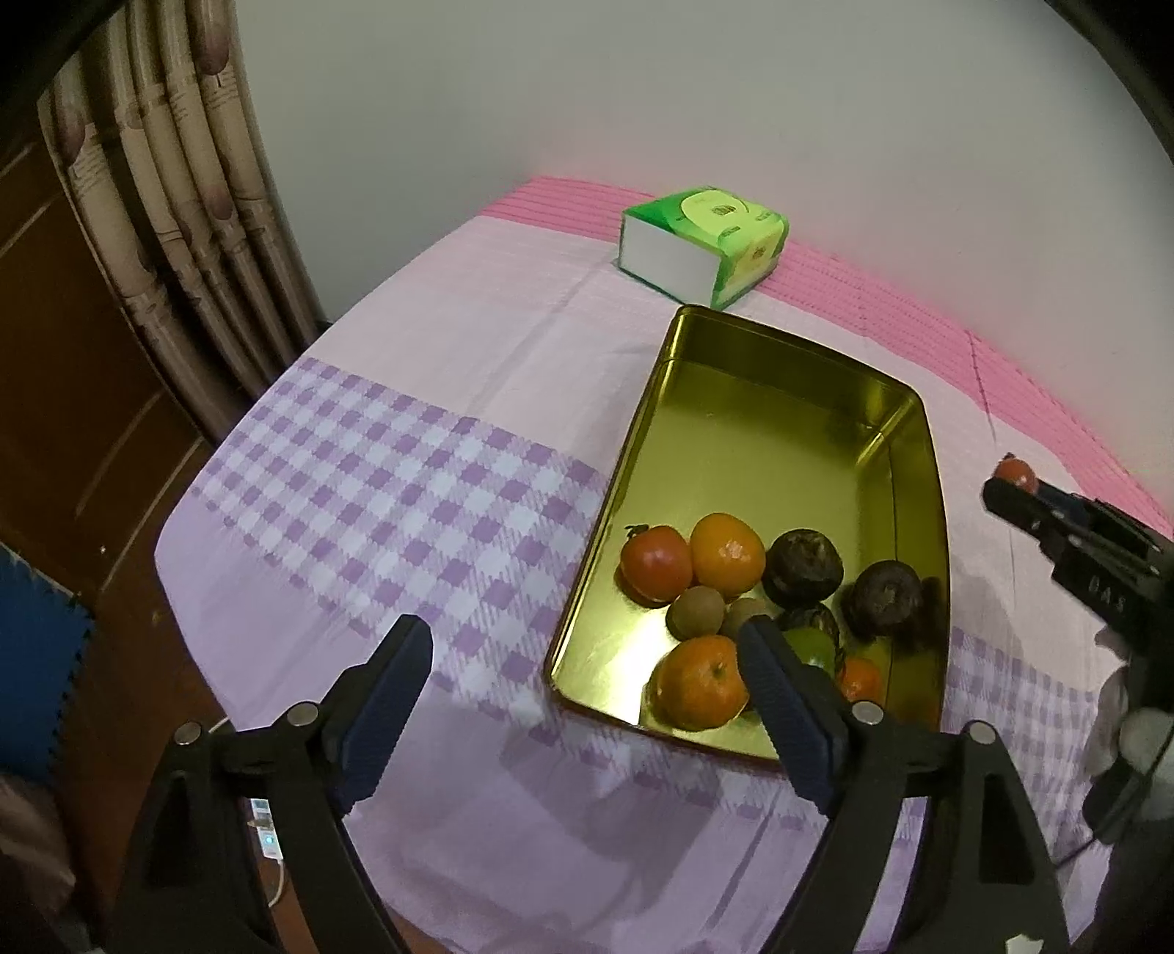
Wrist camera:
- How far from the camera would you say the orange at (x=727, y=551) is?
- 199 mm
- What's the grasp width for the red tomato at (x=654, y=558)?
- 32 mm
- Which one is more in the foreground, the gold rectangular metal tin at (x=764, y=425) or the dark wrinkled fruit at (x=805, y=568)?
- the dark wrinkled fruit
